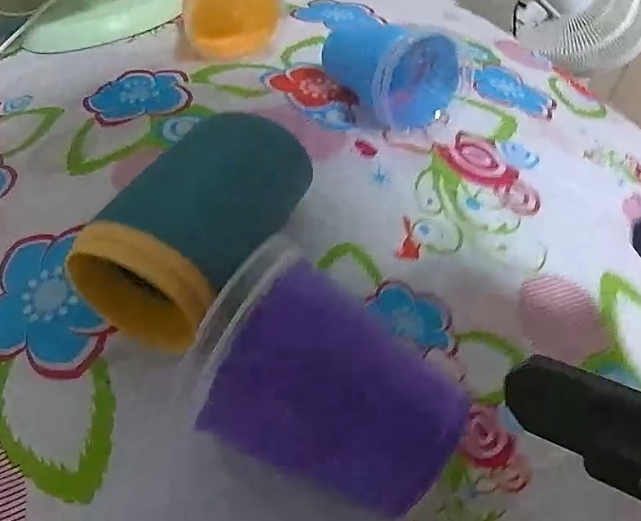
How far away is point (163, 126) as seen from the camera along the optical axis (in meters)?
0.311

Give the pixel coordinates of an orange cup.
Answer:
(231, 15)

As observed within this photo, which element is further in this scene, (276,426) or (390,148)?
(390,148)

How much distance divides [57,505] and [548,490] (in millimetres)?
203

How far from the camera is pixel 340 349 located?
0.146 meters

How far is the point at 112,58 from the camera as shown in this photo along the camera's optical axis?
1.253 feet

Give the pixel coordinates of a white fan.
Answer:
(590, 2)

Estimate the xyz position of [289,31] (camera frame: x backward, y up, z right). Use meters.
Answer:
(-0.420, 0.211, -0.024)

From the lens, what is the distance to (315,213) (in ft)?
0.872

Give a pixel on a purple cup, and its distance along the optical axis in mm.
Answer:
(329, 394), 141 mm

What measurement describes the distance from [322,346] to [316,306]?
0.013 meters

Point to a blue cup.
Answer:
[394, 72]

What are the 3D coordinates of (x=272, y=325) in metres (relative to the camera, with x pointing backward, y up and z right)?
(-0.144, -0.019, -0.014)

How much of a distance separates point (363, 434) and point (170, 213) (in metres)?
0.106

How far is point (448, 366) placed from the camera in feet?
0.700

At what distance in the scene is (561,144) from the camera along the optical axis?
35.1 cm

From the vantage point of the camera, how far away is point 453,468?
0.600 feet

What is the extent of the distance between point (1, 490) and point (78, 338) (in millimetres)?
76

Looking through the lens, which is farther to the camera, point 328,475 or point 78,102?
point 78,102

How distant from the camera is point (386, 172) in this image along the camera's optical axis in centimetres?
29.4

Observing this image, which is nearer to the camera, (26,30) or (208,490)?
(208,490)
